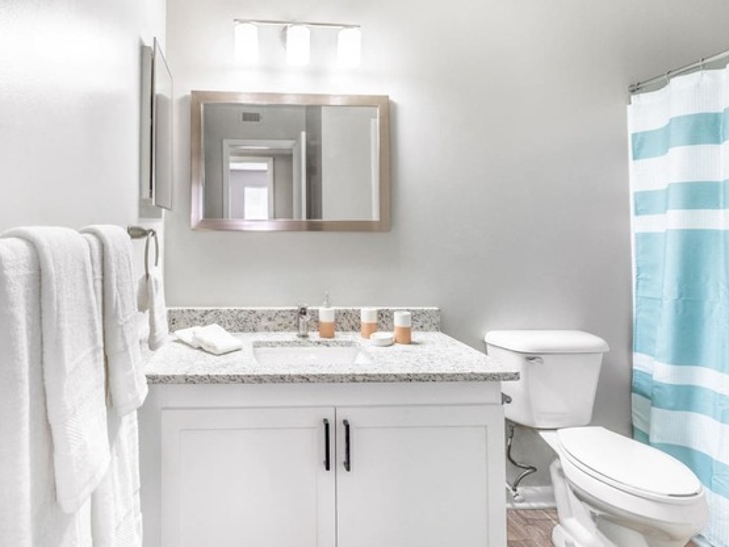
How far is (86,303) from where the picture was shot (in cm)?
71

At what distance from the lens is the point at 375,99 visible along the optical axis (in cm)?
193

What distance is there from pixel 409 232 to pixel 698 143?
113 centimetres

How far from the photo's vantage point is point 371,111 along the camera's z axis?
1.93 m

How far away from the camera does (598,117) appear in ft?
6.61

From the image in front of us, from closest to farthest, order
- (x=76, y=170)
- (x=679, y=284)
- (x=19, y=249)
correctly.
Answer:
(x=19, y=249) → (x=76, y=170) → (x=679, y=284)

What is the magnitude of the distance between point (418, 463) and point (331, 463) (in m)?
0.25

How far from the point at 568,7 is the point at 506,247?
1089mm

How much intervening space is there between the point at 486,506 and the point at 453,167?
4.28 feet

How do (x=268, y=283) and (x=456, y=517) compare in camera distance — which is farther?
(x=268, y=283)

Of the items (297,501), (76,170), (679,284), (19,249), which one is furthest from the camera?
(679,284)

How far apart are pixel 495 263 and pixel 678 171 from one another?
29.8 inches

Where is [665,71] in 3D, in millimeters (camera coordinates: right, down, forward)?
(1349, -904, 2037)

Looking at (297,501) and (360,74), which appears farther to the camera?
(360,74)

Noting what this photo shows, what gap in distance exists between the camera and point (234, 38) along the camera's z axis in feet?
6.28

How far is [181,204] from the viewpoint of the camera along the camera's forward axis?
1913 mm

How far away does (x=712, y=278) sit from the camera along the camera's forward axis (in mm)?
1668

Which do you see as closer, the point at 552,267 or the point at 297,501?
the point at 297,501

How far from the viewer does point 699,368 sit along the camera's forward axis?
1710mm

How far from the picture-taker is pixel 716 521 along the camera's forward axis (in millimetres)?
1643

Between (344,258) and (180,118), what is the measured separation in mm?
881

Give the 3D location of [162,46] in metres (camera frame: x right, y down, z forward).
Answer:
(-0.80, -0.89, 1.83)

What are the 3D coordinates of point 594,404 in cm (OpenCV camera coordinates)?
(101, 57, 200)
